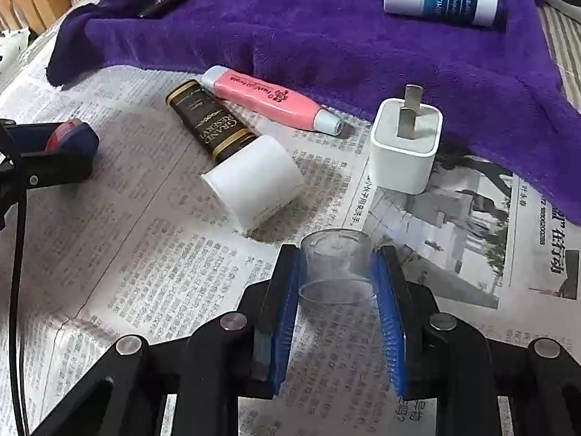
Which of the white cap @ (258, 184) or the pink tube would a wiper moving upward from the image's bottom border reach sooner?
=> The white cap.
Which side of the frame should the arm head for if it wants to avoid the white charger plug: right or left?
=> Left.
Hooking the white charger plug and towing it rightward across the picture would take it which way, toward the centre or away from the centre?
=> Away from the centre.
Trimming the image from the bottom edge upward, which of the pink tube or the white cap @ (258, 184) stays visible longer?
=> The pink tube.
